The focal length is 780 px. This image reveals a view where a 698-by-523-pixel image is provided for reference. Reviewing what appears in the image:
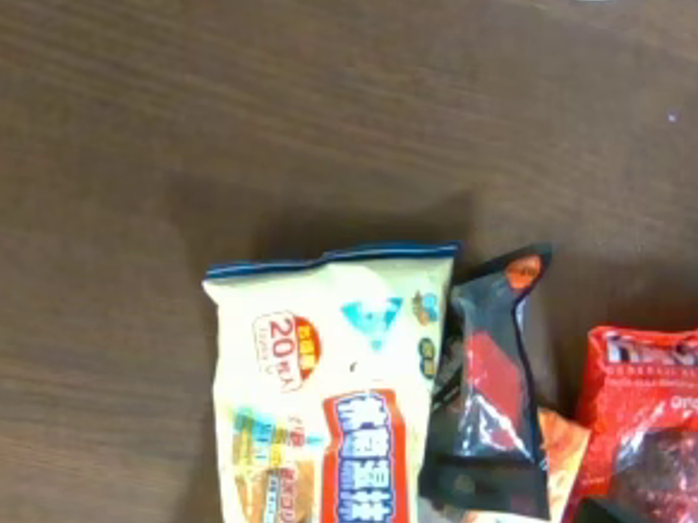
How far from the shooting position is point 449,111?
1.415 feet

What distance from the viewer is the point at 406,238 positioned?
428mm

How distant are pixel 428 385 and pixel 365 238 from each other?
83mm

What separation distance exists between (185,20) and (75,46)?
0.06 metres

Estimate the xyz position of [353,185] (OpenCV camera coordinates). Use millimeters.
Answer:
(1, -39, 416)

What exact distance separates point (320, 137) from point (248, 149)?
38 mm

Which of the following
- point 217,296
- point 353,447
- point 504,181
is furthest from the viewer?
point 504,181

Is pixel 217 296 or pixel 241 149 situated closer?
pixel 217 296

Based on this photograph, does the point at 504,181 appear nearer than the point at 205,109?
No

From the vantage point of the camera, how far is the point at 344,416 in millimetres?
386

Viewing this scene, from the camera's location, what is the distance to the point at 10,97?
1.166 feet

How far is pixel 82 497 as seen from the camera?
37.9 cm

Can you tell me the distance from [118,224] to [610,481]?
0.969 feet

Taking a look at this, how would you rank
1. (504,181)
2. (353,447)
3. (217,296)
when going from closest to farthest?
1. (217,296)
2. (353,447)
3. (504,181)

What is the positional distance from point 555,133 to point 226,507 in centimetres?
26.5

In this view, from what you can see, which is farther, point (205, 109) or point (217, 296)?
point (205, 109)

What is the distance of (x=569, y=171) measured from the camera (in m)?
0.46

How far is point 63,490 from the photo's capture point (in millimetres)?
376

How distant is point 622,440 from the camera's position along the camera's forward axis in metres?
0.45

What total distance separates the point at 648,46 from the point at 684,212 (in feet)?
0.31

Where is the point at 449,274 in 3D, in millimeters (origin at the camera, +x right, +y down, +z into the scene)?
(48, 7, 410)

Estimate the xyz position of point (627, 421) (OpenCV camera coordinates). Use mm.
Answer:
(142, 84, 443)

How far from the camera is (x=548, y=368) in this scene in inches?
18.14
